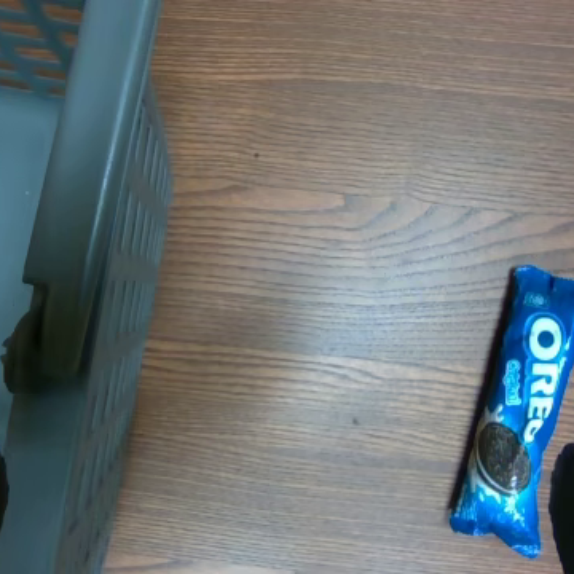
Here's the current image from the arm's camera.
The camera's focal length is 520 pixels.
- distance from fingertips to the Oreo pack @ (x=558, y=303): 33.6 cm
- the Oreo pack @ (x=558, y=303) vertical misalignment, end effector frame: down 9.7 cm
